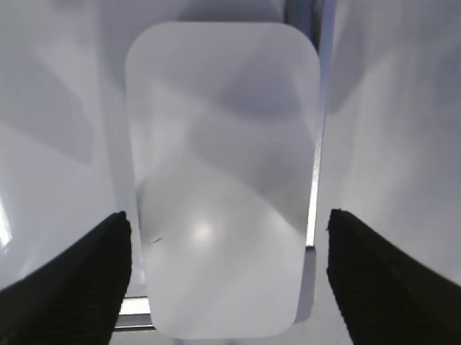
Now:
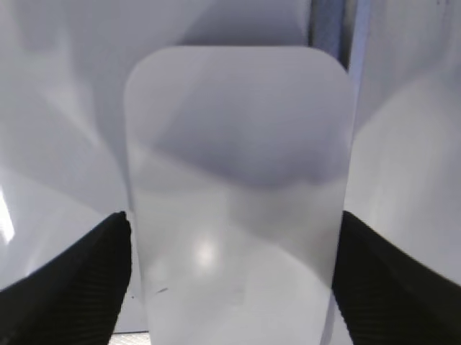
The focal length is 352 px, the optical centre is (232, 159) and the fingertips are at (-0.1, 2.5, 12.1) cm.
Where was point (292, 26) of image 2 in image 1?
[270, 8]
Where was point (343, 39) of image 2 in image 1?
[314, 21]
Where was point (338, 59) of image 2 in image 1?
[308, 36]
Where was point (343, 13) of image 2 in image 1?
[314, 1]
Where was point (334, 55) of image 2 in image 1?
[307, 35]
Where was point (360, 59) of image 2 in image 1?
[329, 38]
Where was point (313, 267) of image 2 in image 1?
[290, 218]
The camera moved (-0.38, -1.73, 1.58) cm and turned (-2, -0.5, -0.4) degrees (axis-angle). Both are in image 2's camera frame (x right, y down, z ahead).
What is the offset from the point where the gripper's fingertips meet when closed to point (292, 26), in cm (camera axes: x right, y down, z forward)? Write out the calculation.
Same point in image 1: (270, 8)
Lens distortion: small
Corrected for the turn = (270, 8) rotated by (2, 0.5, 0.4) degrees = (275, -7)
Parallax in y = -7 - 26 = -33 px
Pixels from centre = -7 - 159 = -166 px
Depth = (focal length * move down - pixels from centre * move ahead) / parallax = (352 * (-1.73) - (-166) * 1.58) / (-33) = (-608.96 - (-262.28)) / (-33) = -346.68 / (-33) = 10.5 cm
Right of the camera = (x - centre x) * depth / focal length = (292 - 232) * 10.5 / 352 = 1.8 cm
Down from the camera = (y - centre y) * depth / focal length = (26 - 159) * 10.5 / 352 = -4.0 cm
Offset = (right, down, depth) - fingertips = (1.8, -4.0, 10.5) - (-0.1, 2.5, 12.1) = (1.9, -6.5, -1.6) cm
Between the fingers? no
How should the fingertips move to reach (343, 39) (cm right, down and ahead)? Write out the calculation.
Same point in image 1: (314, 21)
Lens distortion: small
Corrected for the turn = (314, 21) rotated by (2, 0.5, 0.4) degrees = (319, 7)
Parallax in y = 7 - 39 = -32 px
Pixels from centre = 7 - 159 = -152 px
Depth = (focal length * move down - pixels from centre * move ahead) / parallax = (352 * (-1.73) - (-152) * 1.58) / (-32) = (-608.96 - (-240.16)) / (-32) = -368.8 / (-32) = 11.5 cm
Right of the camera = (x - centre x) * depth / focal length = (343 - 232) * 11.5 / 352 = 3.6 cm
Down from the camera = (y - centre y) * depth / focal length = (39 - 159) * 11.5 / 352 = -3.9 cm
Offset = (right, down, depth) - fingertips = (3.6, -3.9, 11.5) - (-0.1, 2.5, 12.1) = (3.7, -6.4, -0.6) cm
Between the fingers? no
